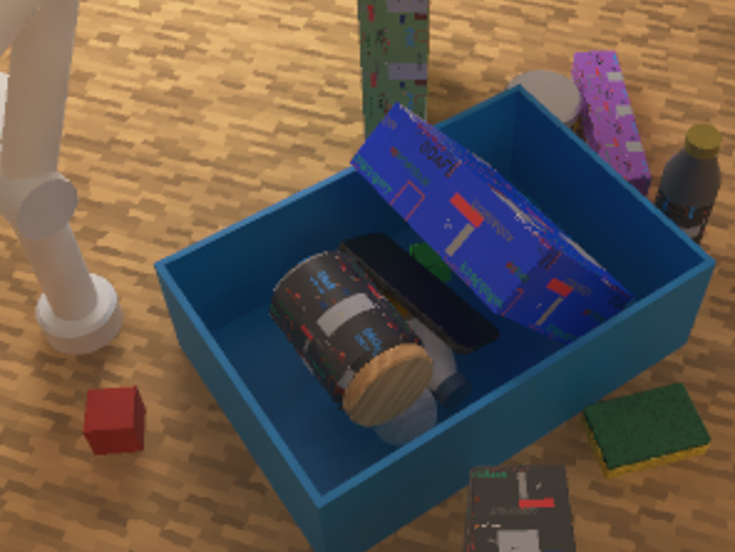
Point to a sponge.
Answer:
(644,431)

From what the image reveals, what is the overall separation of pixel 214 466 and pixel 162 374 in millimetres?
107

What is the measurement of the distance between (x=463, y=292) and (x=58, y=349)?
37.2cm

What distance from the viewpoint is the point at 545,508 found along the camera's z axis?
657mm

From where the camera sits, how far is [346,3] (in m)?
1.235

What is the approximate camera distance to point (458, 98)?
113.0cm

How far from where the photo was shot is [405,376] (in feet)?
2.574

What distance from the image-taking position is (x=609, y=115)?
3.459ft

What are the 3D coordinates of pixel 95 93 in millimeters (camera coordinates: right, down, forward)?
(-301, -202, 1153)

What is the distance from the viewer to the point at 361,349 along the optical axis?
2.523 feet

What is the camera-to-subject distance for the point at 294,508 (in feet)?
2.647

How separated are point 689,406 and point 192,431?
422 mm

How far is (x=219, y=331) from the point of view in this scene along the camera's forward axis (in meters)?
0.948

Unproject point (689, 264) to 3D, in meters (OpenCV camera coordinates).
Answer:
(0.270, -0.009, 0.853)
